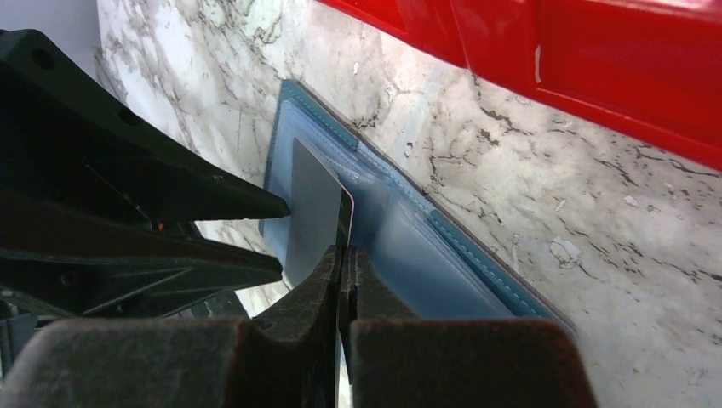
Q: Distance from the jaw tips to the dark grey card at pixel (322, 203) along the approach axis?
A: 30 mm
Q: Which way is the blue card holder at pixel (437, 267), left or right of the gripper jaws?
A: Right
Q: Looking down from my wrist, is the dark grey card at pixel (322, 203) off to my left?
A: Yep
